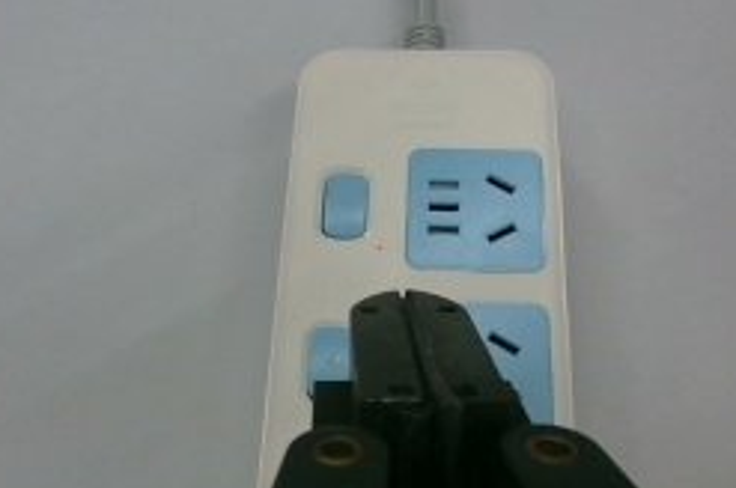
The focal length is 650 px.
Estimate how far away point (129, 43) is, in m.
0.23
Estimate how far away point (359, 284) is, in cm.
15.9
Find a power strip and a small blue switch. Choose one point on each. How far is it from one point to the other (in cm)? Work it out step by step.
Power strip: at (424, 194), depth: about 16.6 cm
Small blue switch: at (344, 203), depth: about 16.7 cm
Gap across the image: about 2.1 cm
Depth gap = 16.7 - 16.6 = 0.1 cm
Total distance = sqrt(gap across the image^2 + depth gap^2) = sqrt(2.1^2 + 0.1^2) = 2.1 cm
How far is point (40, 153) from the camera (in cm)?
21.4
